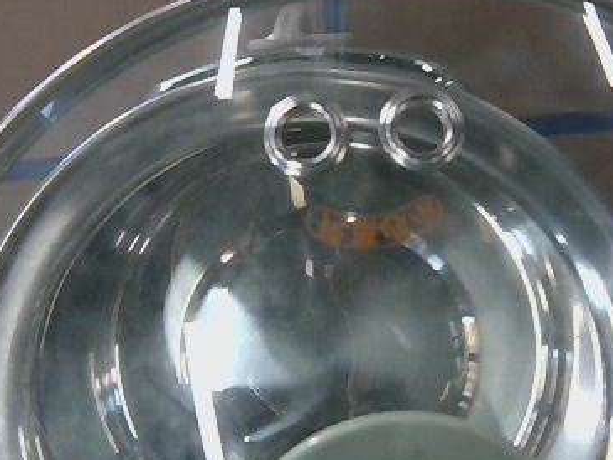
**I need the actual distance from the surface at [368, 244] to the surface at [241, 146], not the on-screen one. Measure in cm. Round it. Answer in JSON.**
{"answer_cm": 5}

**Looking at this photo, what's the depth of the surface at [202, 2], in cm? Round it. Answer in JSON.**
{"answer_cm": 20}

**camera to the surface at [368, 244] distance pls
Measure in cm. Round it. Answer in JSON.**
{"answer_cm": 25}

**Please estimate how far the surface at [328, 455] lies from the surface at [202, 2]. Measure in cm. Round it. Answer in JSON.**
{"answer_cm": 11}

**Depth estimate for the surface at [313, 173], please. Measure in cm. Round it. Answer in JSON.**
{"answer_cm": 24}

